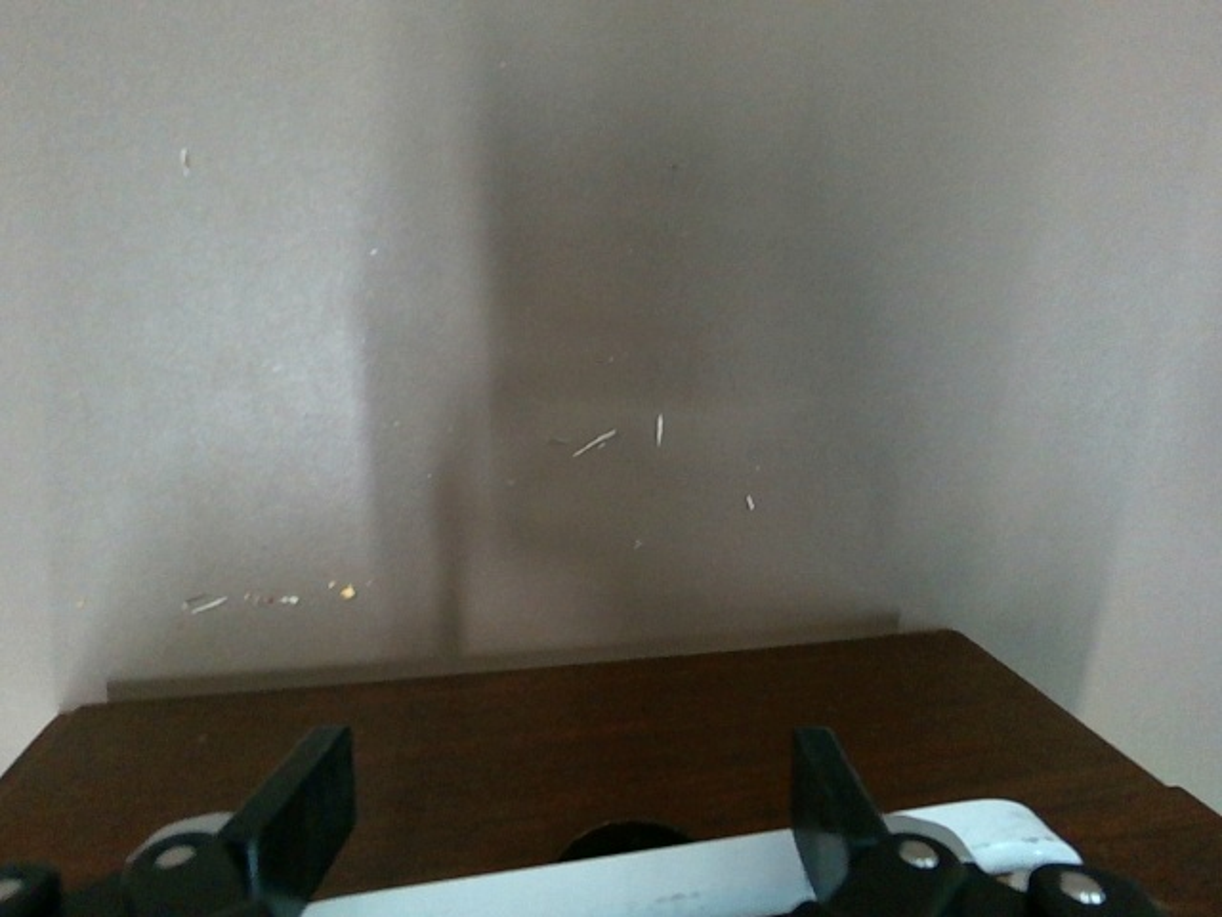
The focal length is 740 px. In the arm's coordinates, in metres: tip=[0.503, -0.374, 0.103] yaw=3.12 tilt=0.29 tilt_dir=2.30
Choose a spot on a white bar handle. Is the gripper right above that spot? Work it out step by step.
White bar handle: pixel (631, 881)
Spot straight below the gripper: (525, 549)
Error right in the picture ≈ 0.008 m
Error up in the picture ≈ -0.015 m
Picture right, in the arm's axes = (cos(yaw), sin(yaw)) = (cos(3.12), sin(3.12)) = (-1.000, 0.022)
Picture up, in the arm's axes = (-sin(yaw), cos(yaw)) = (-0.022, -1.000)
Move = error right × picture right + error up × picture up = 0.008 × (-1.000, 0.022) + (-0.015) × (-0.022, -1.000) = (-0.008, 0.015) m
Goal = tip + move = (0.503, -0.374) + (-0.008, 0.015) = (0.495, -0.359) m
Distance to move = √((-0.008)² + 0.015²) = 0.017 m
Lined up (within 0.02 m)? 0.017 < 0.02, so yes
